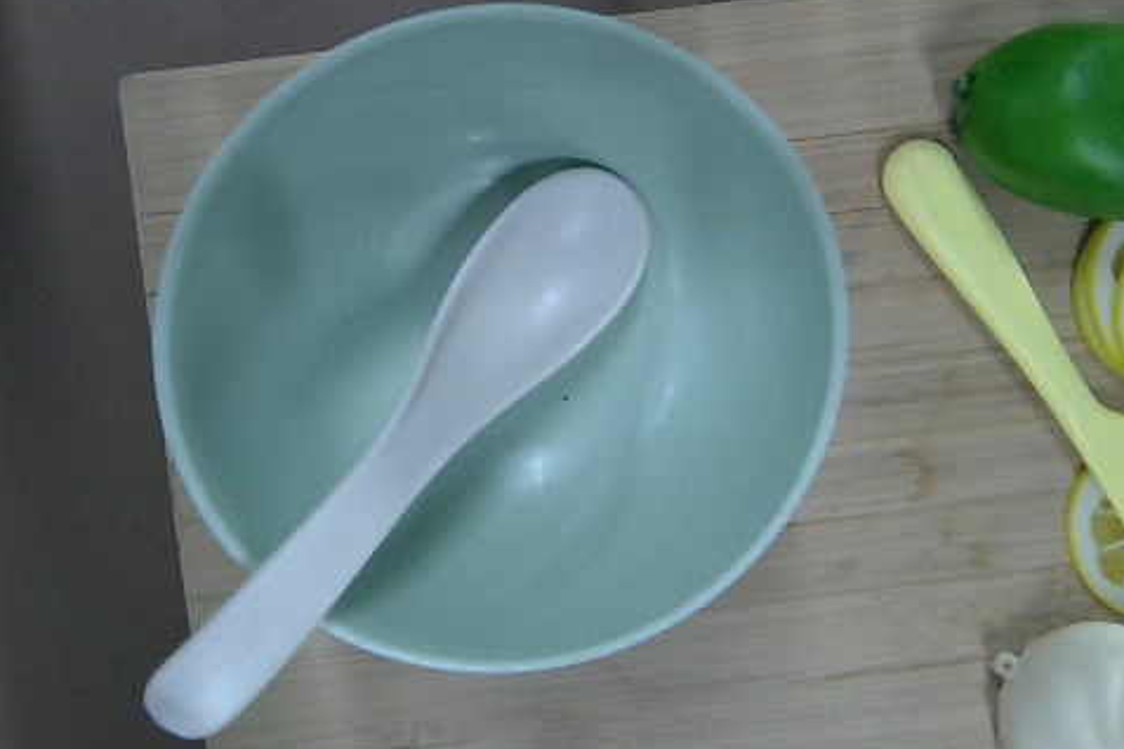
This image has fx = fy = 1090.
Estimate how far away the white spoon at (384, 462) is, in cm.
22.7
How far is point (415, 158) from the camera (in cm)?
24.6
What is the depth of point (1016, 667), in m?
0.317
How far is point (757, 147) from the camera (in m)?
0.211
